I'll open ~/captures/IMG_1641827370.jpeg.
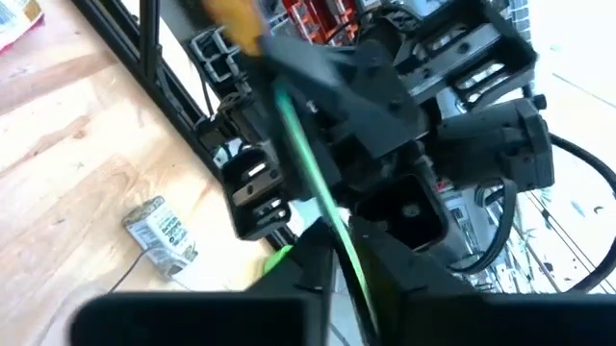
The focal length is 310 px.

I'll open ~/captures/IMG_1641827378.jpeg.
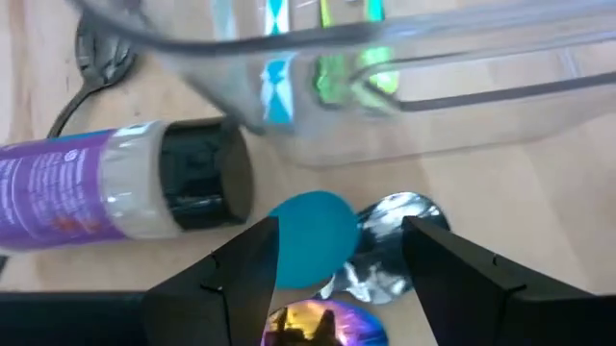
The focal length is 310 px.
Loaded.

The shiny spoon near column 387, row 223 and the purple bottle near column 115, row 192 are 100mm apart.
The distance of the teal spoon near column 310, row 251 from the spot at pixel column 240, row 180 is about 40mm.
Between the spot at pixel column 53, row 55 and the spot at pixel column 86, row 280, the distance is 131mm.
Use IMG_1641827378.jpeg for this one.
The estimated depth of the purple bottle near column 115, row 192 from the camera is 107mm.
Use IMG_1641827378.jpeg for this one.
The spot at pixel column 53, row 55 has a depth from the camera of 178mm.
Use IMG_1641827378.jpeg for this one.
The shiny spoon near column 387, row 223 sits 121mm from the camera.
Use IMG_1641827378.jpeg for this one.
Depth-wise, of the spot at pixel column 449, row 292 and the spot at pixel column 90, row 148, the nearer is the spot at pixel column 449, row 292.
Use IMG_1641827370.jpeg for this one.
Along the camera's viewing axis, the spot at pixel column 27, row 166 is 312mm out.
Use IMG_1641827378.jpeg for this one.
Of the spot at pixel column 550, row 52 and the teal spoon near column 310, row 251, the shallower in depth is the teal spoon near column 310, row 251.
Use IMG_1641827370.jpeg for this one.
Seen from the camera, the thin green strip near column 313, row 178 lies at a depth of 109mm.
